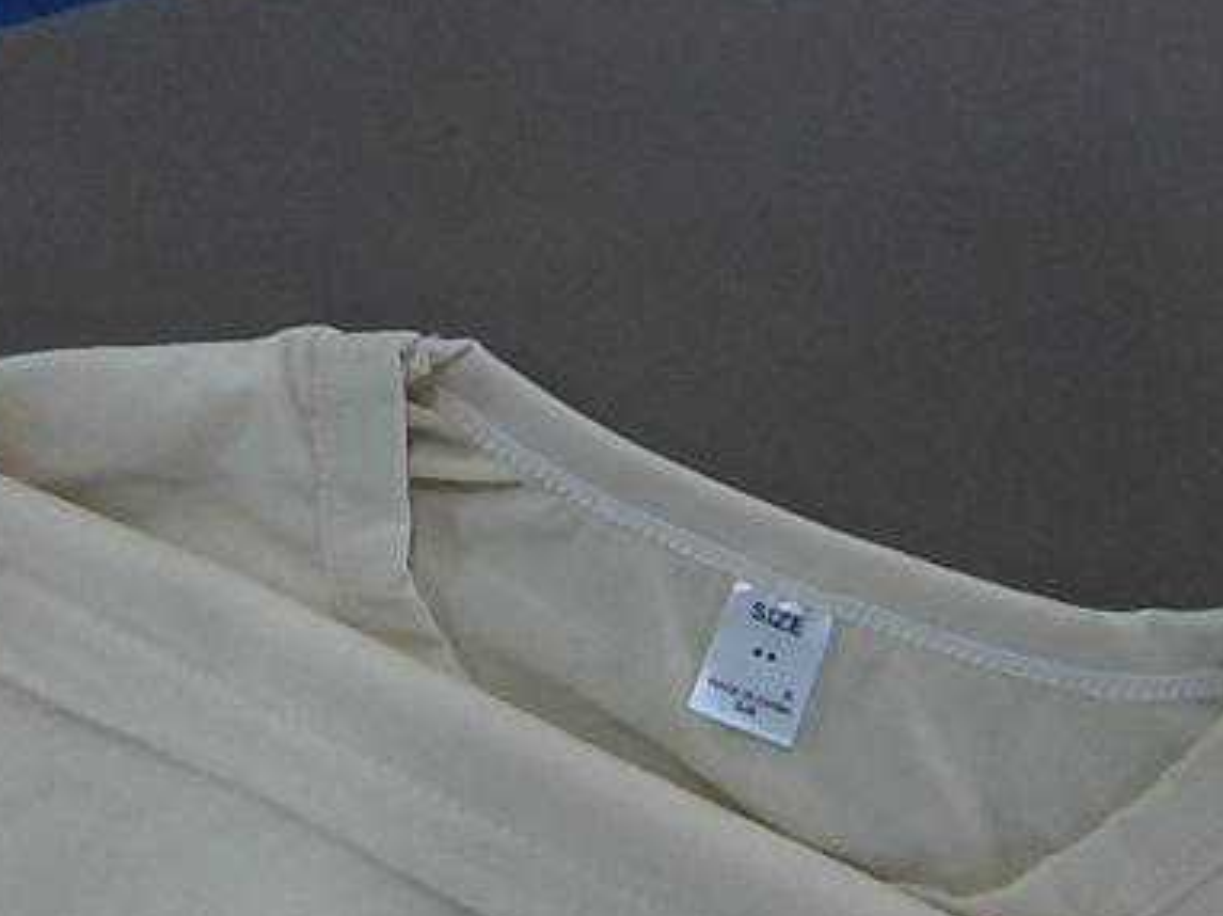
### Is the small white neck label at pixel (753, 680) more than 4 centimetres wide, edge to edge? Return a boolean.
False

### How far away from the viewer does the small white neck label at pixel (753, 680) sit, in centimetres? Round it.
Approx. 28 centimetres

